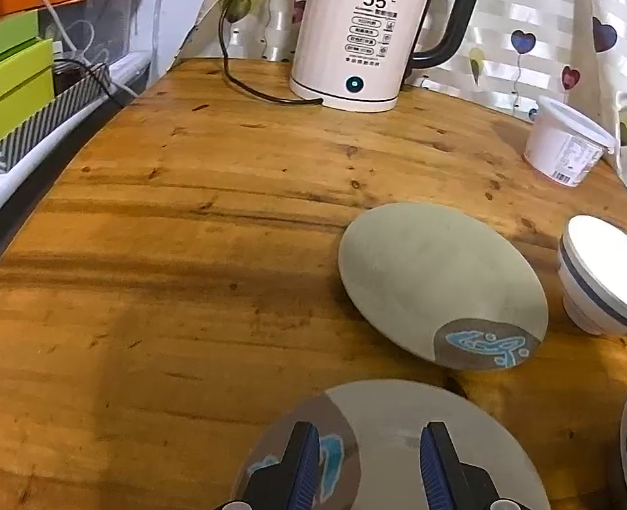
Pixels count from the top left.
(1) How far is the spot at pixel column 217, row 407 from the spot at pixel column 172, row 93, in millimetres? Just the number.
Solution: 421
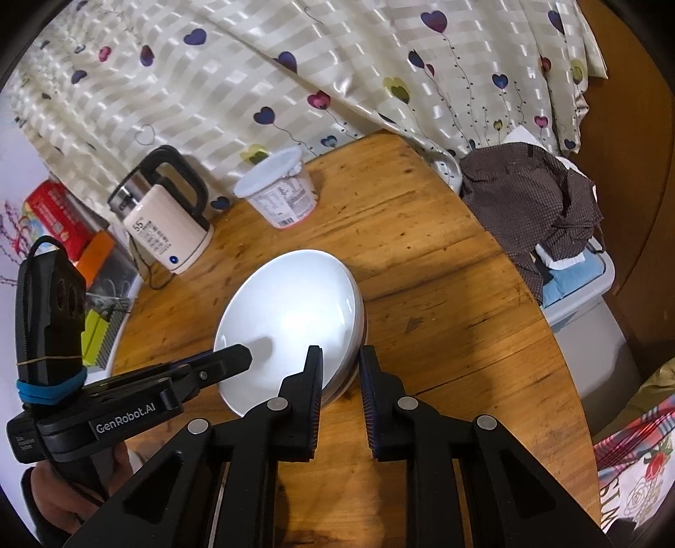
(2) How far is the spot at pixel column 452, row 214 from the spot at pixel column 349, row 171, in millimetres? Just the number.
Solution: 225
